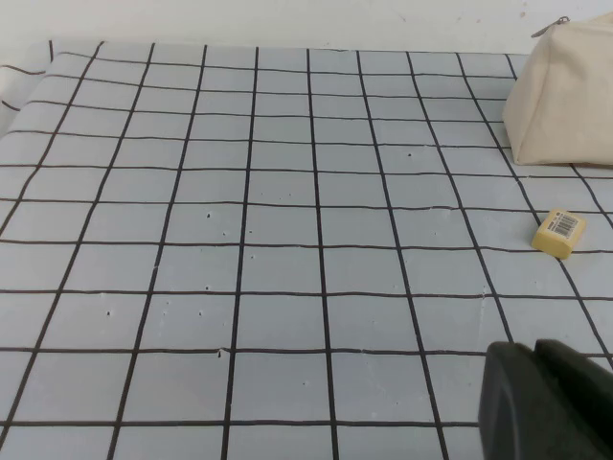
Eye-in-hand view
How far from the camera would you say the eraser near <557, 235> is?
36.2cm
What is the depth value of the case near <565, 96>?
39.8cm
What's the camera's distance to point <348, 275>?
34.2cm
